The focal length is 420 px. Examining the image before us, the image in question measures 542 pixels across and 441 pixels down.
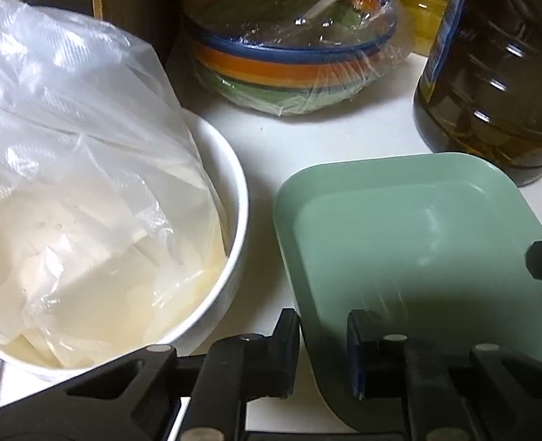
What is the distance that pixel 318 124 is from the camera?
0.272 meters

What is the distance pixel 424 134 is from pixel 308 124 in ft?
0.257

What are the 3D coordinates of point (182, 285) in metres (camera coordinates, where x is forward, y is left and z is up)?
(0.133, 0.029, -0.021)

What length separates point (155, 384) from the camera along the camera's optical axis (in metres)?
0.082

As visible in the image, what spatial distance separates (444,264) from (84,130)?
166mm

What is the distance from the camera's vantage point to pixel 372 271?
188mm

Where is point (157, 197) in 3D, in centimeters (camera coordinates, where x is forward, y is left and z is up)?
(12.5, 3.5, 0.7)

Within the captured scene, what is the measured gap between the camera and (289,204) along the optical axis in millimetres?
202

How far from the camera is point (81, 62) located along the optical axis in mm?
122

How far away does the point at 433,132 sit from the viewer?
25.2 cm

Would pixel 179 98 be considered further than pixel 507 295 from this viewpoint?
Yes

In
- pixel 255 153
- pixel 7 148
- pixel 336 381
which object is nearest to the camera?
pixel 7 148

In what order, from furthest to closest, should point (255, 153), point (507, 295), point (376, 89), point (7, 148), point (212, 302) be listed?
point (376, 89) → point (255, 153) → point (507, 295) → point (212, 302) → point (7, 148)

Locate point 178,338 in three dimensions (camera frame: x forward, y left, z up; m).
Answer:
(0.126, 0.030, -0.037)

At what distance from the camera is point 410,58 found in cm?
32.5

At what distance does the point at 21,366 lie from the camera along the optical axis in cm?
11.6

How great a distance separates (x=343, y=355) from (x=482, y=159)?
0.136 m

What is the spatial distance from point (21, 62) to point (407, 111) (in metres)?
0.251

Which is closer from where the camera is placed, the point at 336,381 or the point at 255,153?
the point at 336,381

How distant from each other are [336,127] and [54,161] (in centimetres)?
19.8

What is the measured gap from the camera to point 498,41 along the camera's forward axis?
18.0 cm

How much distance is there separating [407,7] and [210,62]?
180mm

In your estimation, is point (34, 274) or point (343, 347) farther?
point (343, 347)
